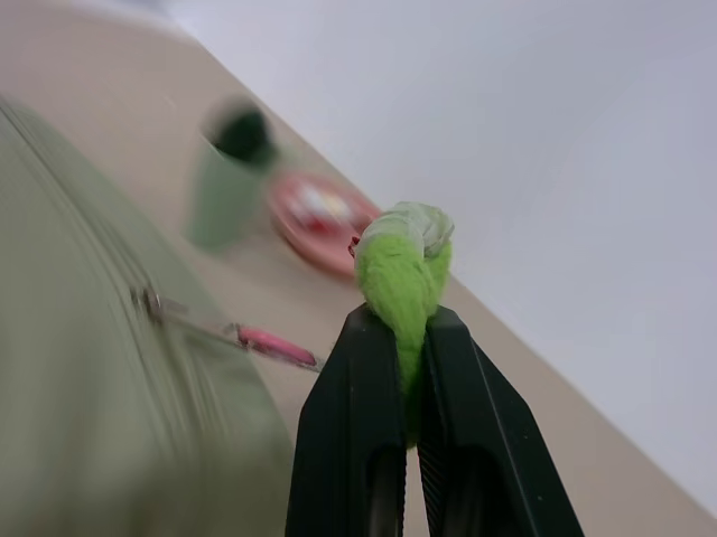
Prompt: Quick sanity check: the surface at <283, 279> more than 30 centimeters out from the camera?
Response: yes

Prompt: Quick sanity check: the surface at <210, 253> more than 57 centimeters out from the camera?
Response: no

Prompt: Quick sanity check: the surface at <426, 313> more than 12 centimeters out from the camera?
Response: no

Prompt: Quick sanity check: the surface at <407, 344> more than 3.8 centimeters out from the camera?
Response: yes

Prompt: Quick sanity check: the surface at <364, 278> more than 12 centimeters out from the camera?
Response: no

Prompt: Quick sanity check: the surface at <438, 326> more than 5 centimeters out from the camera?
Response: yes

